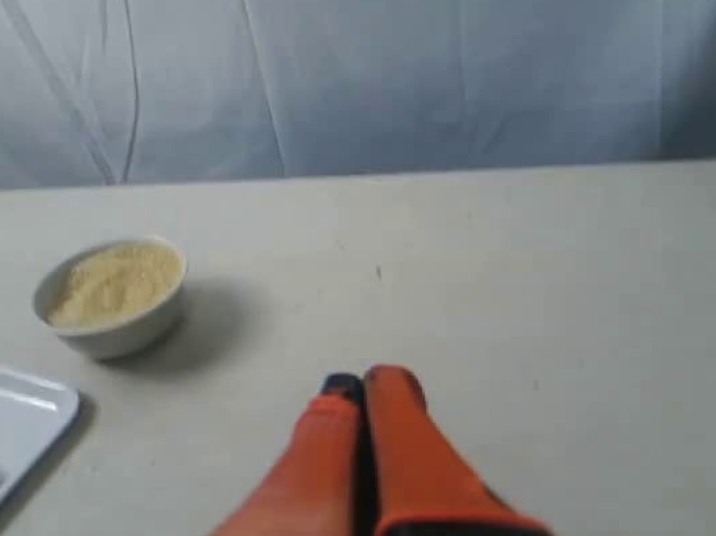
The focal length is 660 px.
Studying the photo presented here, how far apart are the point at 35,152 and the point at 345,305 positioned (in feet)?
1.97

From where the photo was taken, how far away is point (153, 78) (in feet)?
2.75

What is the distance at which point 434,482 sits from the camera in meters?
0.08

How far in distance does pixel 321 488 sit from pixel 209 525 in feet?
1.23

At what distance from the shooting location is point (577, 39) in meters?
0.73

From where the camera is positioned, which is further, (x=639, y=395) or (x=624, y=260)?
(x=624, y=260)

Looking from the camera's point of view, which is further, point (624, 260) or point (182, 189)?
point (182, 189)

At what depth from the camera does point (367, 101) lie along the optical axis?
0.81 metres

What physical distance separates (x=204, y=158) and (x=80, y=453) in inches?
19.96

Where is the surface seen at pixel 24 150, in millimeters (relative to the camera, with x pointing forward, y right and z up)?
(932, -465, 165)

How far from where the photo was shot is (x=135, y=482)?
17.79 inches

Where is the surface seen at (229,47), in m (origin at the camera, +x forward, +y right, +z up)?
(0.797, -0.155, 0.266)

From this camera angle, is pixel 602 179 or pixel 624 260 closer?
pixel 624 260

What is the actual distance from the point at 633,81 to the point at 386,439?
2.509 feet

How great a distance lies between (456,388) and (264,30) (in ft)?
1.65

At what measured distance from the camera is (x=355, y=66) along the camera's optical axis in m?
0.79

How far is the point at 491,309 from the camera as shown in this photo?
0.55m

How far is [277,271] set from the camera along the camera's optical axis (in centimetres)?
62.3

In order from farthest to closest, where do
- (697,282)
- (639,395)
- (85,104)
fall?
(85,104)
(697,282)
(639,395)

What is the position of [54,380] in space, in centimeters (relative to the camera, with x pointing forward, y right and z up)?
(52.3, -23.5, -8.7)

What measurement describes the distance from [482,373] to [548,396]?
49 millimetres

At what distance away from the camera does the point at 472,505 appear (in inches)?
2.99

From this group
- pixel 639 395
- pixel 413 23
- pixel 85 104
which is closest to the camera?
pixel 639 395
